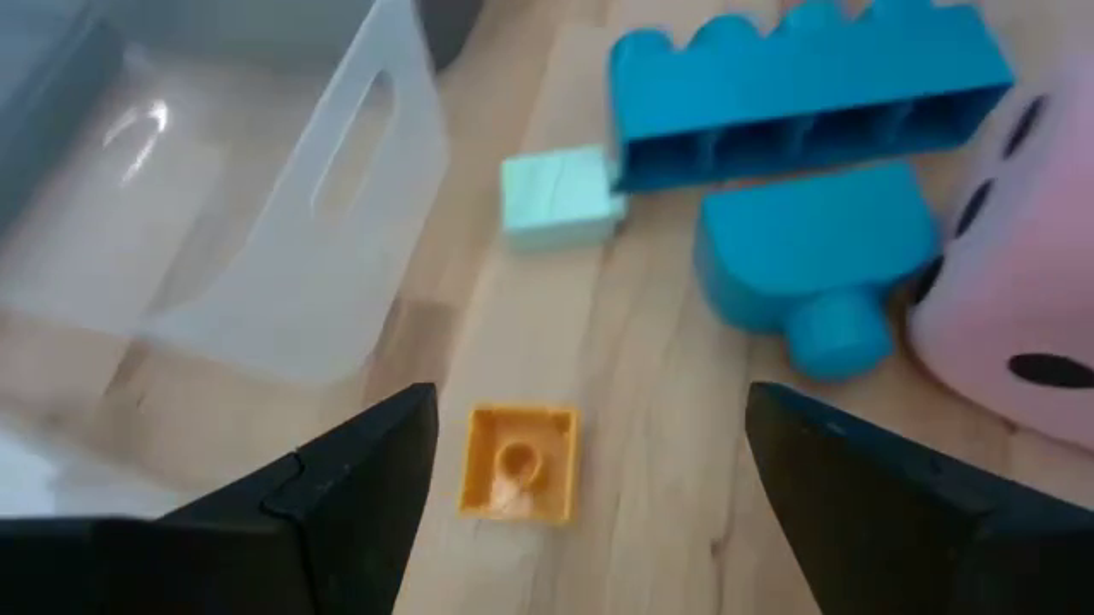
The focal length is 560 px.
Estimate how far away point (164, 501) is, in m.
0.186
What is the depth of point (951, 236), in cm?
15.9
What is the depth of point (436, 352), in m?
0.199
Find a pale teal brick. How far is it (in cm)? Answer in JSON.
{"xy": [561, 192], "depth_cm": 20.0}
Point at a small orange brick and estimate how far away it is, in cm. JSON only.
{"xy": [518, 458], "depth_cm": 16.0}
